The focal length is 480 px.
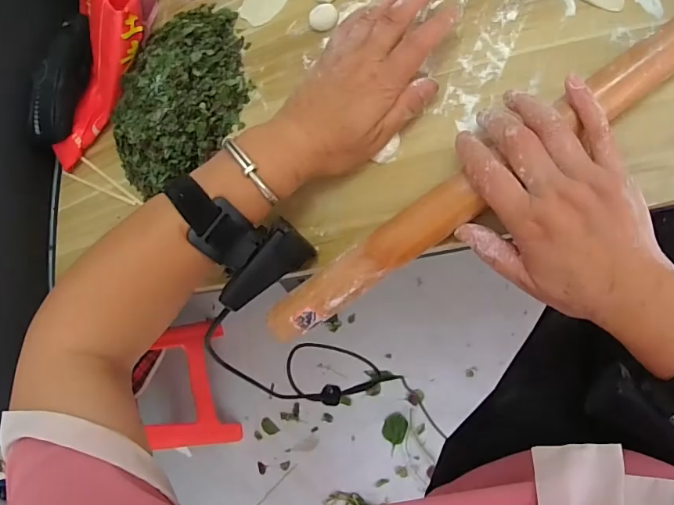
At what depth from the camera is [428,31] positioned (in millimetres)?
298

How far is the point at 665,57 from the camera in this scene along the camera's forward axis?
23.1 cm

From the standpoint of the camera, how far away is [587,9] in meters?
0.282

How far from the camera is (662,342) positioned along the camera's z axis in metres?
0.228

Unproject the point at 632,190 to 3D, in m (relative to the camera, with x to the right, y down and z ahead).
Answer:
(0.170, -0.034, 0.240)

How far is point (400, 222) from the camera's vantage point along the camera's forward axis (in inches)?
11.79

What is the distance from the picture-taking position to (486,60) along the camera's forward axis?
0.315m

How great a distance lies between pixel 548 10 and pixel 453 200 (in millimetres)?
167

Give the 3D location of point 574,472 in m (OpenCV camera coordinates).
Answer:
(0.130, 0.130, 0.232)

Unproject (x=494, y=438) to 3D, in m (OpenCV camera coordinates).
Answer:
(0.155, 0.194, 0.452)

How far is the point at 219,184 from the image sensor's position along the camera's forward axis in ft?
0.998

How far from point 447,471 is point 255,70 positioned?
17.80 inches

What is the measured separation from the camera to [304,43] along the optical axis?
39.6 centimetres

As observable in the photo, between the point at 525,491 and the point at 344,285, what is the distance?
0.174 meters

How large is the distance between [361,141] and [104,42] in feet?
1.129

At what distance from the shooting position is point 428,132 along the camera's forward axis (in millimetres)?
330

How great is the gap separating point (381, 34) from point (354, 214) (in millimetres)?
132
